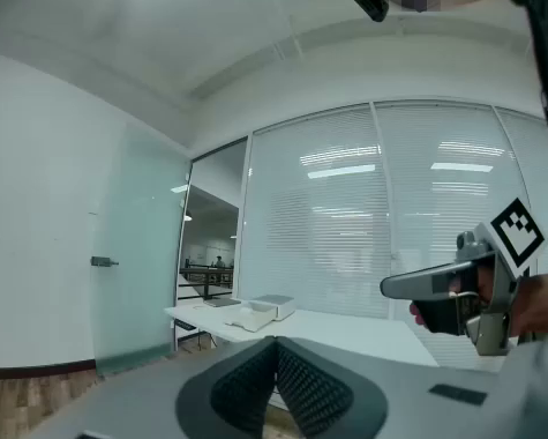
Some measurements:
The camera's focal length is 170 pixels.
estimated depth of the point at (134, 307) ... 122 centimetres
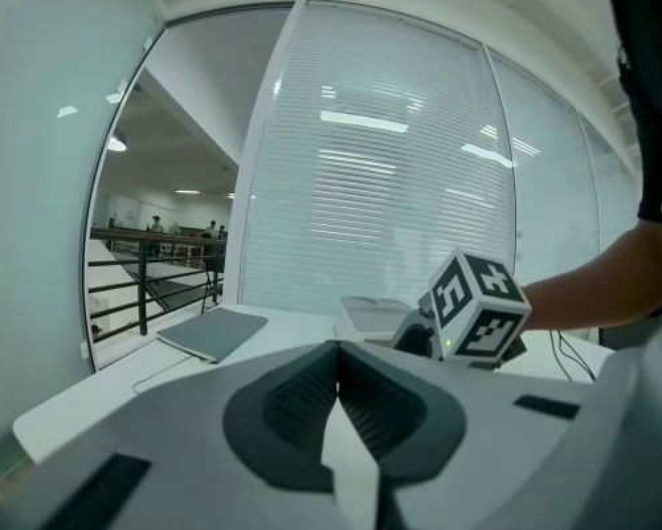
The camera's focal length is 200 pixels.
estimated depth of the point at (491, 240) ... 66 centimetres
